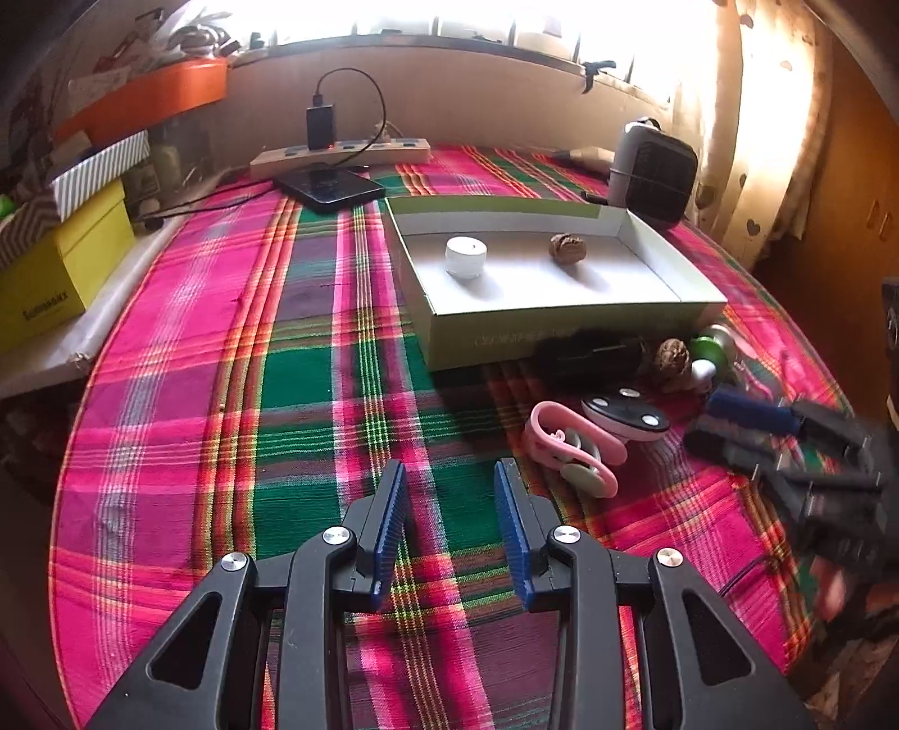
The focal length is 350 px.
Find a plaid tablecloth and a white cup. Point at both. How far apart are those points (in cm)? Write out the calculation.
Plaid tablecloth: at (253, 365), depth ≈ 16.4 cm
White cup: at (465, 257), depth ≈ 21.1 cm
Offset across the image ≈ 13.5 cm
Depth offset = 21.1 − 16.4 = 4.7 cm
Total distance = √(offset across the image² + depth offset²) = √(13.5² + 4.7²) = 14.3 cm
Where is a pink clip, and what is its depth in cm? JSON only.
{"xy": [568, 444], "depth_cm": 14.1}
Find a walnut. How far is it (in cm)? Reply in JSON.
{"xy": [672, 360], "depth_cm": 16.3}
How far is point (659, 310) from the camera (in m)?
0.184
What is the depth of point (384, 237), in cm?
25.2
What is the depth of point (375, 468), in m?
0.138
